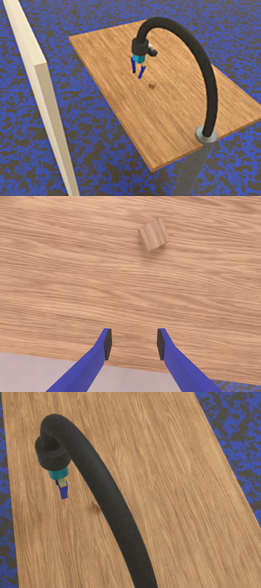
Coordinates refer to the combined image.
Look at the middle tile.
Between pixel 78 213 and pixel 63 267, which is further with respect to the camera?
pixel 63 267

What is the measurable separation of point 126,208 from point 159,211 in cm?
4.3

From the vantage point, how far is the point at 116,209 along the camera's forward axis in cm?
16.8

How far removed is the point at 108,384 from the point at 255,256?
0.57 metres

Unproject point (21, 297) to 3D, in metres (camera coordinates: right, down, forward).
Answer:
(-0.171, 0.005, 0.212)

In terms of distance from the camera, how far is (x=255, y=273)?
183 mm

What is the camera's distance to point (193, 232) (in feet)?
0.56

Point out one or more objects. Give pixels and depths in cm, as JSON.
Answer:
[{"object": "block", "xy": [153, 235], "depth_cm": 14.8}]

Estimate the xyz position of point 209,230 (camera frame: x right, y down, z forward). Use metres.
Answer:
(0.108, -0.086, 0.170)

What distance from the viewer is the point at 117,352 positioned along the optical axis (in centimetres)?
23.7

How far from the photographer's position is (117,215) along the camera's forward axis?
17.0cm

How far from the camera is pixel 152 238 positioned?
0.491 feet

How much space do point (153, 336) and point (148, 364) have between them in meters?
0.06

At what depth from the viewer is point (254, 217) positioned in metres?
0.16

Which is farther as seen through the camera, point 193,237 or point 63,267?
point 63,267

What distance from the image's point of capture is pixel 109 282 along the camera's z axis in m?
0.20

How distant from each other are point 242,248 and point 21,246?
0.31m
